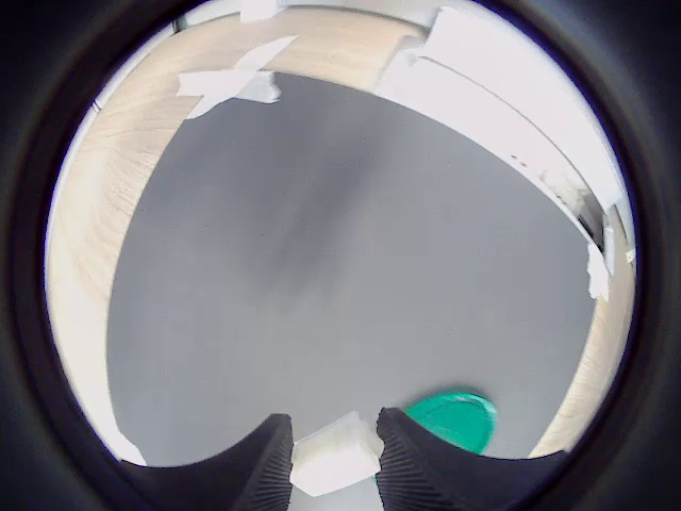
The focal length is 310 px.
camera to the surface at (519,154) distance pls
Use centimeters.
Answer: 17.7 centimeters.
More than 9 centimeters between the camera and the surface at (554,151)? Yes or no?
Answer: Yes.
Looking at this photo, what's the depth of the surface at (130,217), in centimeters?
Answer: 14.4 centimeters.
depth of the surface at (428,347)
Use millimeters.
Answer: 147 millimeters.
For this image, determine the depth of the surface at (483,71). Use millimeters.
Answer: 172 millimeters.
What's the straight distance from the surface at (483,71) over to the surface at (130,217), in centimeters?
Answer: 31.0 centimeters.
